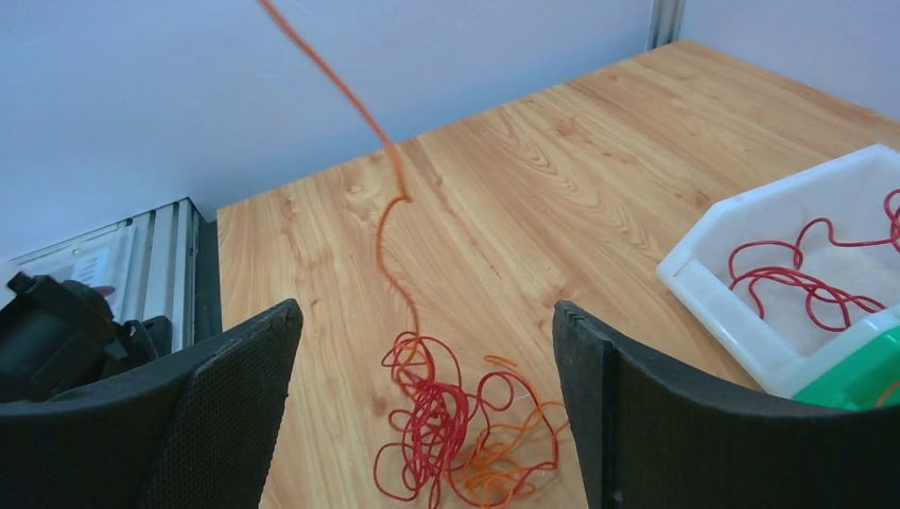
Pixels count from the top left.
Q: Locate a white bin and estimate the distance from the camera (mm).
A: (722, 287), 312 millimetres
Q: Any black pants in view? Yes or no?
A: no
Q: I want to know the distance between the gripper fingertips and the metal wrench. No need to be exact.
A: not in view
